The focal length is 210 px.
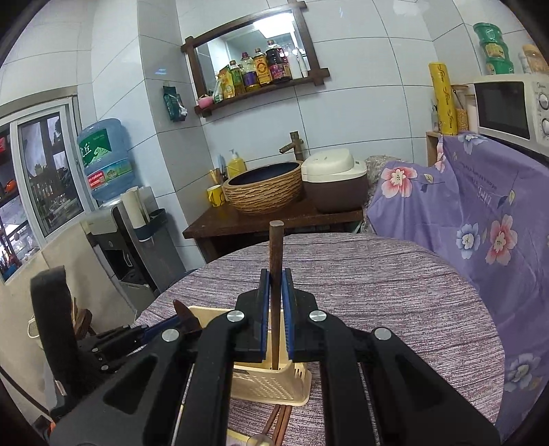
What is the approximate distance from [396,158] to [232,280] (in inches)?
38.85

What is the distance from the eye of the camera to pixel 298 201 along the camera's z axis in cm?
89.5

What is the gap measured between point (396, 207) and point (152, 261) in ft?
3.534

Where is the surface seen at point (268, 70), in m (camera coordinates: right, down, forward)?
(-0.032, -0.749, 0.849)

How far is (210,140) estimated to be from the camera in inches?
46.29

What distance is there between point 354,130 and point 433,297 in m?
0.938

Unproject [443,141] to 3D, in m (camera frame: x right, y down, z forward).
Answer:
(0.775, -0.370, 0.682)

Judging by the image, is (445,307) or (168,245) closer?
(445,307)

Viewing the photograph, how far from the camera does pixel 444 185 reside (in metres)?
0.584

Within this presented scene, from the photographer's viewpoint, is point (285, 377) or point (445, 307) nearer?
point (285, 377)

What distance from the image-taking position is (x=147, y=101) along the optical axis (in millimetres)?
727

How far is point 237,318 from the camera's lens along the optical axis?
7.9 centimetres

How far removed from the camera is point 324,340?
0.067 meters

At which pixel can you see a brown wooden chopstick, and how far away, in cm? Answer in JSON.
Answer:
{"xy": [276, 260], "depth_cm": 11.5}

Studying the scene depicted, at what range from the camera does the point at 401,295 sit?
1.074 ft

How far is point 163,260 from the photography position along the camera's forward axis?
0.978 m

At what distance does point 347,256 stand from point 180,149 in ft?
3.057
